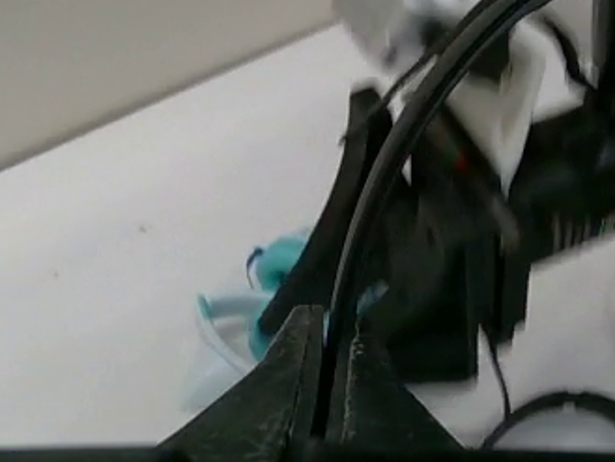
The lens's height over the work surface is 49.6 cm.
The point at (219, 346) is 5.5 cm above the work surface.
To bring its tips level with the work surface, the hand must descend 37.1 cm.
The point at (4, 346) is 0.0 cm above the work surface.
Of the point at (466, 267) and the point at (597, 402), the point at (466, 267) is higher.
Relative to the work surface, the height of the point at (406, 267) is 28.7 cm.
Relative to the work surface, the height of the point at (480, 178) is 32.4 cm.
